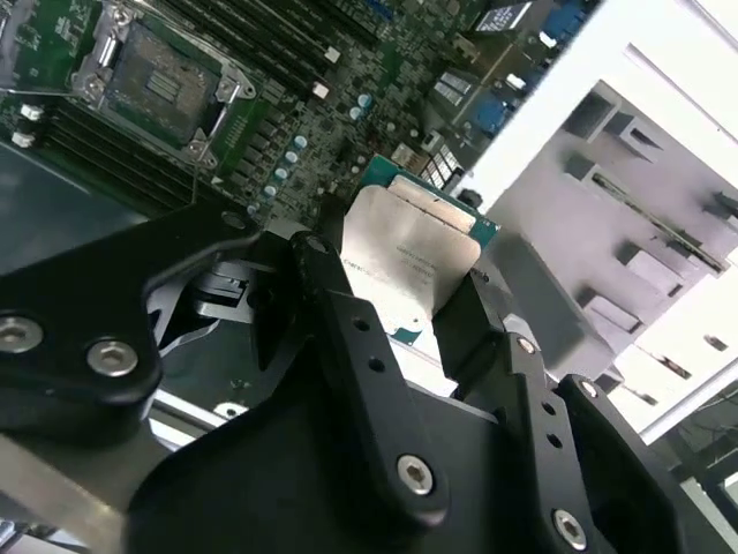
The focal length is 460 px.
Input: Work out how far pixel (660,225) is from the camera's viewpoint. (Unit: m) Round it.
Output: About 0.35 metres.
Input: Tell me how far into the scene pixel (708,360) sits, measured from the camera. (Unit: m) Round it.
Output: About 0.42 metres.
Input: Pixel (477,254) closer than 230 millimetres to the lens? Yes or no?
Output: Yes.
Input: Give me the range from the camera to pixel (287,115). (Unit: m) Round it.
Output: About 0.31 metres.
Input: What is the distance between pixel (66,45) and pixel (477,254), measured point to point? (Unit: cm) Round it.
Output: About 30 centimetres.
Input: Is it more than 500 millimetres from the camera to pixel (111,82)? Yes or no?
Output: No.
